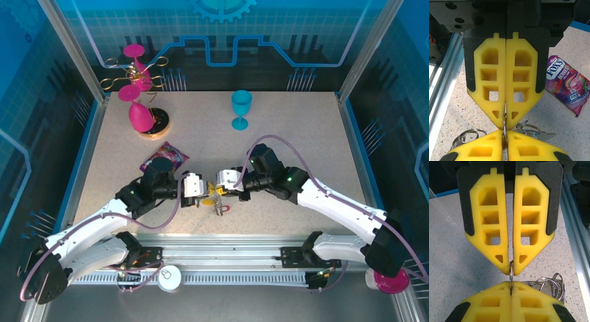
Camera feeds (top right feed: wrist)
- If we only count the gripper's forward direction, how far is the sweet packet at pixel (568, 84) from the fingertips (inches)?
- 10.4 in
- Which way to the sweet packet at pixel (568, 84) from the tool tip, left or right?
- right
